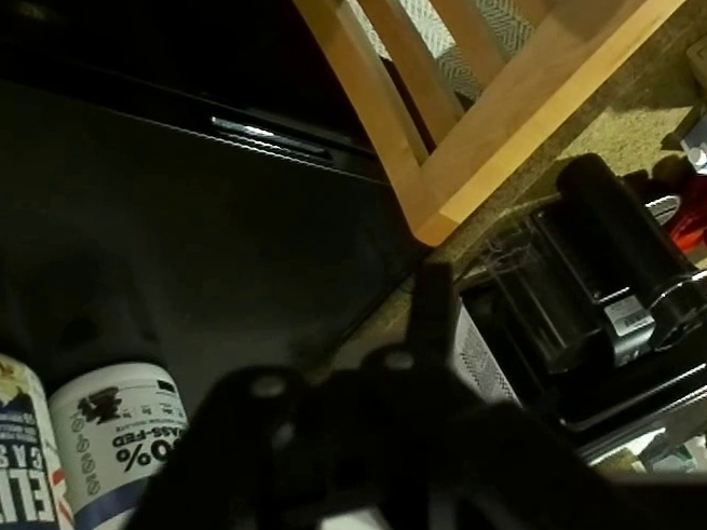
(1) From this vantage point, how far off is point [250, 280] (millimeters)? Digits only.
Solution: 984
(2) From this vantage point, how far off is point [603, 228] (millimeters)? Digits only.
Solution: 1003
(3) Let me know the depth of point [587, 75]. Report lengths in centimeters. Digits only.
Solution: 57.5
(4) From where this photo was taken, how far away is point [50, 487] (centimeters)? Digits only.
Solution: 81.3
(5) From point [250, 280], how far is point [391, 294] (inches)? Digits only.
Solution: 9.8
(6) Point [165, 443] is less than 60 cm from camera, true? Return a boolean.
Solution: False
